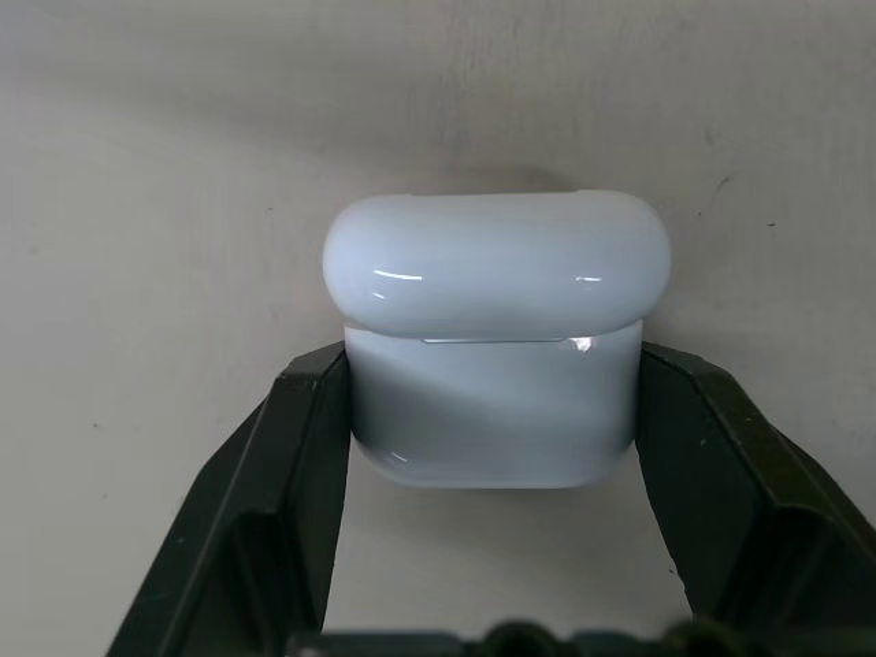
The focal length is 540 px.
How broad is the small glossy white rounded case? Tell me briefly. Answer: 47 millimetres wide.
